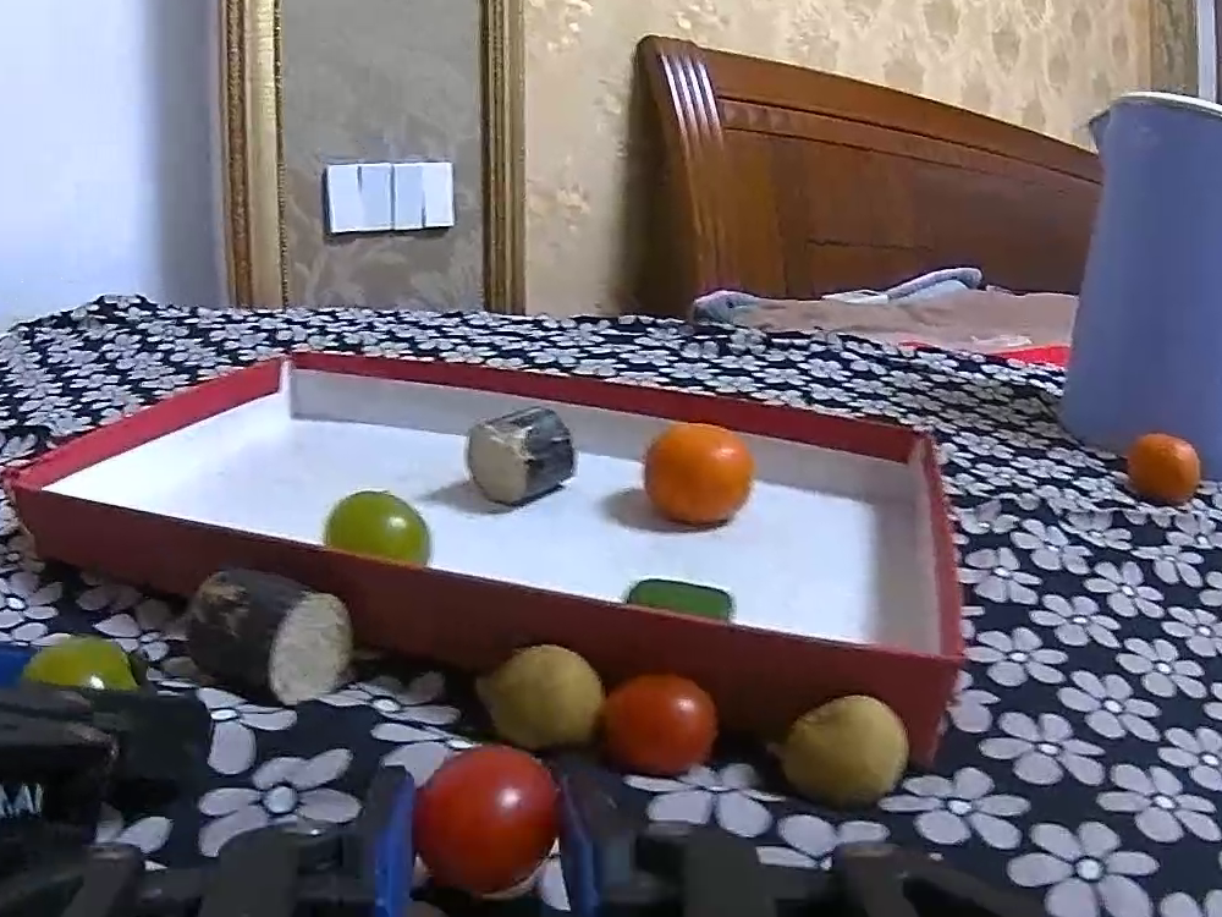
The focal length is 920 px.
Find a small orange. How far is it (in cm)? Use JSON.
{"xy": [698, 472], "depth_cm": 33.1}
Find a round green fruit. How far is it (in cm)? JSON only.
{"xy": [373, 522], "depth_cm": 28.3}
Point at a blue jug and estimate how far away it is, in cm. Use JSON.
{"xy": [1181, 318], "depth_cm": 41.2}
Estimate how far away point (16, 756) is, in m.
0.11
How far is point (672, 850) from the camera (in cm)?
9.7
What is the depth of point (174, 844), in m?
0.19
